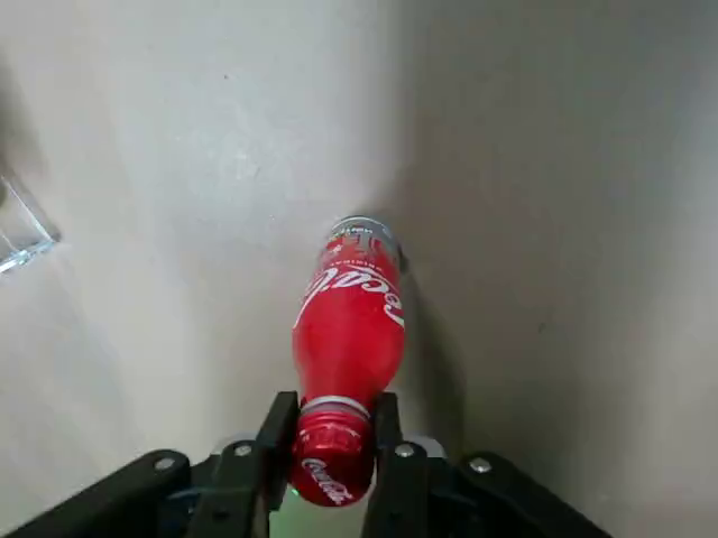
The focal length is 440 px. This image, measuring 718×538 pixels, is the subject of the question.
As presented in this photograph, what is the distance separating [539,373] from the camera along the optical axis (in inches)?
12.75

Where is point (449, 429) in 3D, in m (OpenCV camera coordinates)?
(0.072, 0.126, 0.354)

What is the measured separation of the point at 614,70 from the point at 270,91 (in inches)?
7.68

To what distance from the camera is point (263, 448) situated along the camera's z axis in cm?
11.2

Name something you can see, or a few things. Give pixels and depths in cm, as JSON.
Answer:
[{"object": "cola bottle", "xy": [347, 326], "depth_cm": 17.6}]

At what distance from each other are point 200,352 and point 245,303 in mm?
63

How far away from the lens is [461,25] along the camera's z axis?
0.775 ft

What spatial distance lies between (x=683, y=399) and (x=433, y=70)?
0.298 m

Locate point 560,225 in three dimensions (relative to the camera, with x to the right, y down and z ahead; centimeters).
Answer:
(12.7, -3.2, 27.6)

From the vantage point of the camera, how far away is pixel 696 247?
274mm

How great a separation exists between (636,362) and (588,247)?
10.1cm

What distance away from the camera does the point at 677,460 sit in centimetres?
34.4

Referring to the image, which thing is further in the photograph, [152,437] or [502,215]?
[152,437]

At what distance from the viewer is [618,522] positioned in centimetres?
37.9

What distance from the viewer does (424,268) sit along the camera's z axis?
11.71 inches

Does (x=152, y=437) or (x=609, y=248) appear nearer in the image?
(x=609, y=248)

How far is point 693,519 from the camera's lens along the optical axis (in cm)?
36.9

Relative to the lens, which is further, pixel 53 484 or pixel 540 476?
pixel 53 484
